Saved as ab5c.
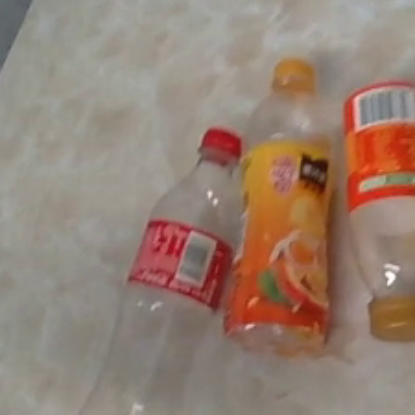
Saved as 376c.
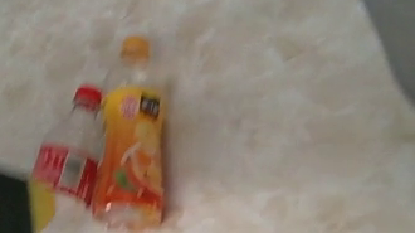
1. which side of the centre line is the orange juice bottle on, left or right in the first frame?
right
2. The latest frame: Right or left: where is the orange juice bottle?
left
